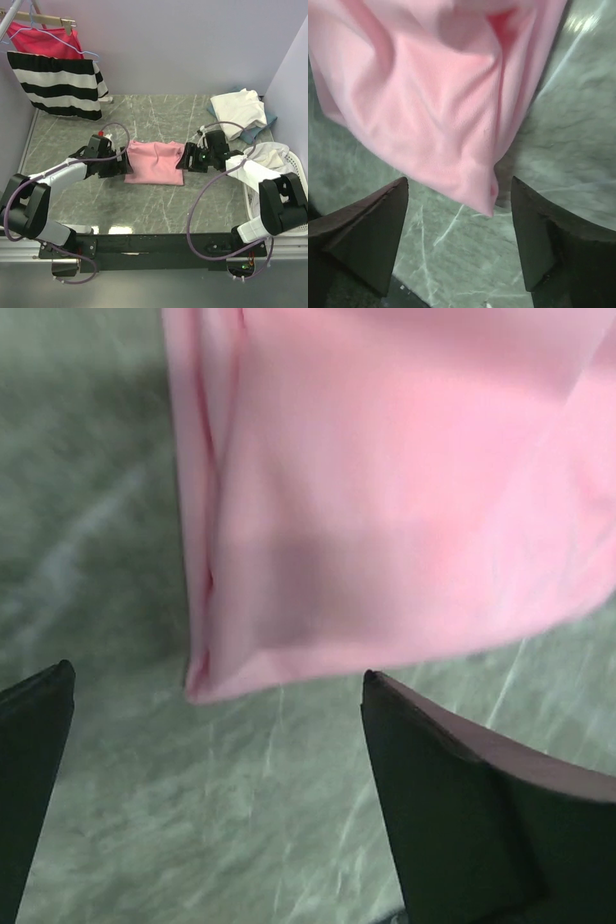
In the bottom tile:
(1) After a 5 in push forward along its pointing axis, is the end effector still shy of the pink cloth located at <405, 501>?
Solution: no
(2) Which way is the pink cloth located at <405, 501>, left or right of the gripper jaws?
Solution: right
